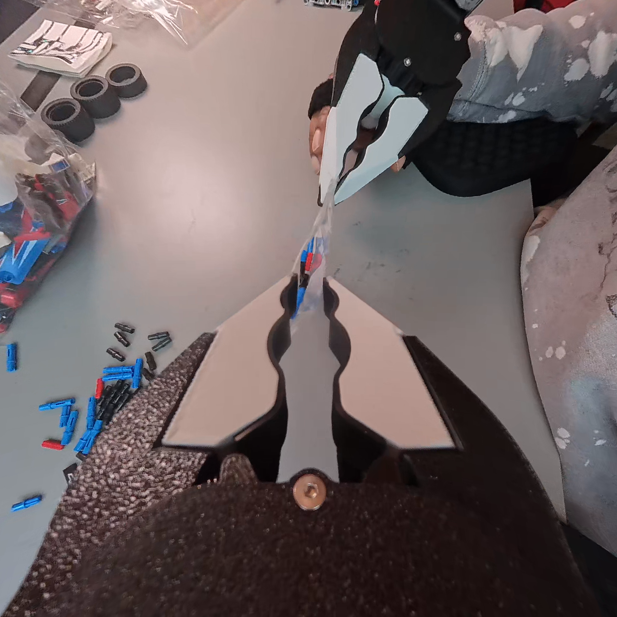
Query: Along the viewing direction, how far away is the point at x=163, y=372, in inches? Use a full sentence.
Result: From the lens, the point at x=163, y=372 is about 3.2 inches away.
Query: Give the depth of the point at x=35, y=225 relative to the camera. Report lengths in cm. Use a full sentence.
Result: From where the picture was taken, the point at x=35, y=225 is about 23.0 centimeters away.
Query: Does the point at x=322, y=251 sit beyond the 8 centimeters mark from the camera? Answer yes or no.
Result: yes
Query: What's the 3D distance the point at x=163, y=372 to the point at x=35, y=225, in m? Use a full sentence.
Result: The point at x=163, y=372 and the point at x=35, y=225 are 0.244 meters apart.
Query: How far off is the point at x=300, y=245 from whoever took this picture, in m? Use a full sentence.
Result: Measured from the camera, the point at x=300, y=245 is 0.282 meters away.
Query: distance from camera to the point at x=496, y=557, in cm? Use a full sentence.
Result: The camera is separated from the point at x=496, y=557 by 4.3 centimeters.
